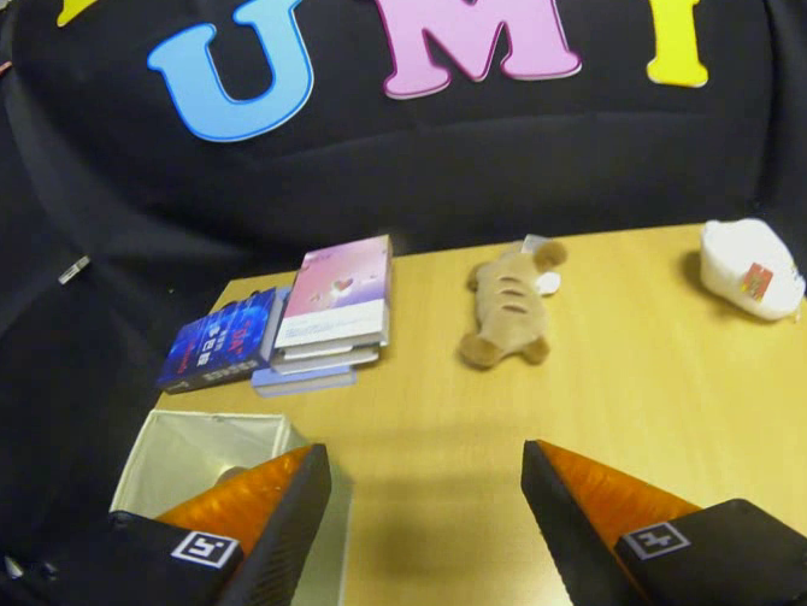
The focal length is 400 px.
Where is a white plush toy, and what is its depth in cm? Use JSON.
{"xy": [749, 271], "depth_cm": 40.2}
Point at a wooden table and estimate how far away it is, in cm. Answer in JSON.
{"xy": [681, 415], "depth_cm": 37.9}
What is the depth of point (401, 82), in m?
0.593
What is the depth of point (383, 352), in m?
0.607
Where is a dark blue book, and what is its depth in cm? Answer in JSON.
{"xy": [224, 339], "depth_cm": 60.9}
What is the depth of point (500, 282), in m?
0.577
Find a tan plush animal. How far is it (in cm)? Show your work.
Pixel: (508, 303)
Endpoints: (473, 296), (546, 310)
Apparent span = √((546 - 473)² + (310 - 296)²) = 74 px
Real span ≈ 10.8 cm
Depth = focal length · real span / apparent span = 400 · 10.8 / 74 = 58.4 cm
